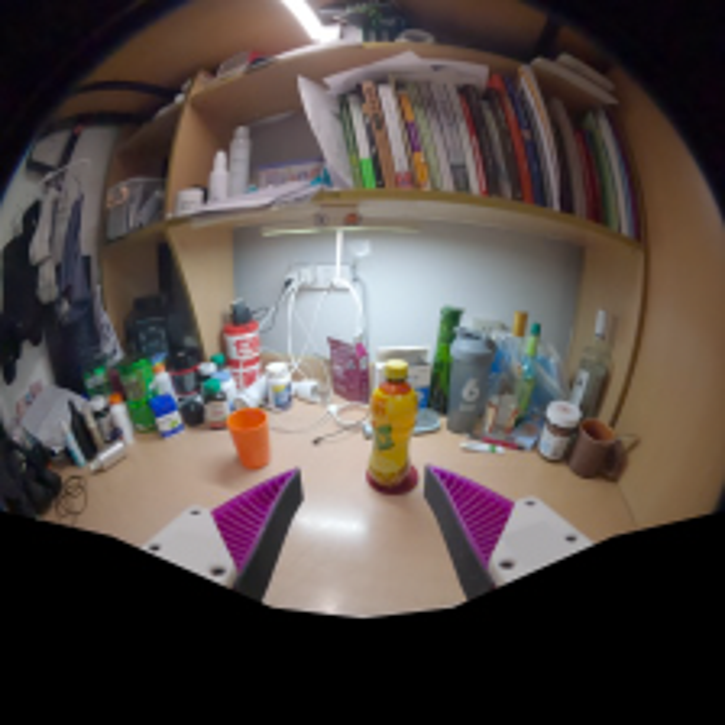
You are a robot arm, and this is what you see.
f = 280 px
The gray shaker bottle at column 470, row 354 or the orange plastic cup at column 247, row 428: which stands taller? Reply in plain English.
It's the gray shaker bottle.
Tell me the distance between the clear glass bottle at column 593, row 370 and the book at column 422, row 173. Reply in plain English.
My estimate is 52.0 cm.
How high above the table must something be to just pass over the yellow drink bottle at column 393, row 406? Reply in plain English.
It reaches 20.9 cm.
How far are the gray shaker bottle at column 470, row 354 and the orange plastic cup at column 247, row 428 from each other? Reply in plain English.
It's about 44.8 cm.
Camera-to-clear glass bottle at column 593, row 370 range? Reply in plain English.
45.4 cm or so.
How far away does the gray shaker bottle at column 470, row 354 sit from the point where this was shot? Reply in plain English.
I'd say 51.6 cm.
